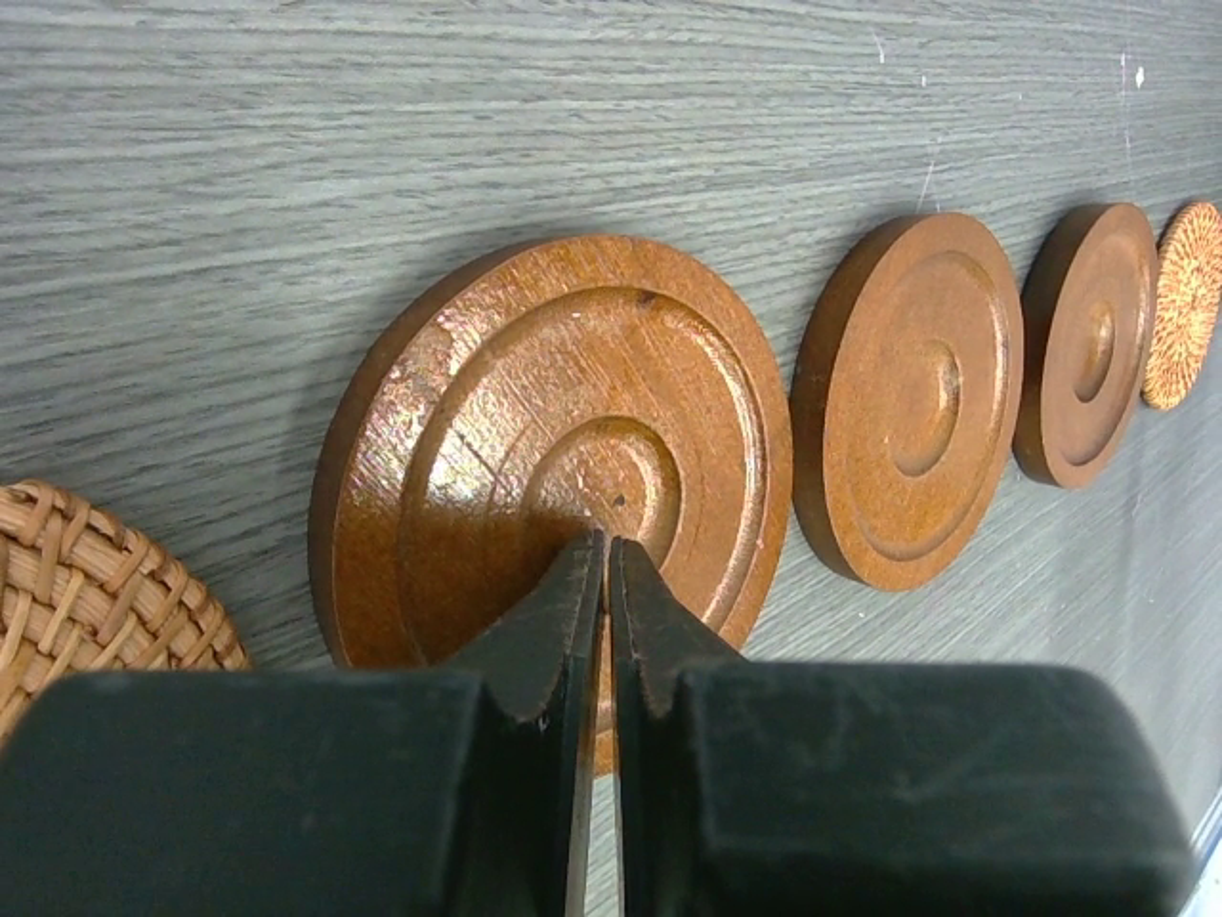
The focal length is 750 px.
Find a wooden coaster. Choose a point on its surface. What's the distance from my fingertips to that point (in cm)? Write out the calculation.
Where the fingertips would meet: at (599, 547), depth ≈ 14.9 cm
Wooden coaster: at (1089, 295), depth ≈ 27.4 cm
Forward = object depth − fingertip depth = 27.4 − 14.9 = 12.5 cm
Right of the fingertips ≈ 17.9 cm
Down from the fingertips ≈ -7.8 cm
Straight-line distance = √(forward² + right² + down²) = √(12.5² + 17.9² + (-7.8)²) = 23.2 cm
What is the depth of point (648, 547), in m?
0.16
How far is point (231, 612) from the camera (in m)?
0.12
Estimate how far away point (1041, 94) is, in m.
0.24
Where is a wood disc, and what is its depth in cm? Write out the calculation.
Position in the image: (909, 358)
Edges: (877, 585), (930, 217)
Size in pixels = √((930 − 877)² + (585 − 217)²) = 372 px
True size ≈ 10.1 cm
Distance = focal length × true size ÷ size in pixels = 750 × 10.1 ÷ 372 = 20.4 cm
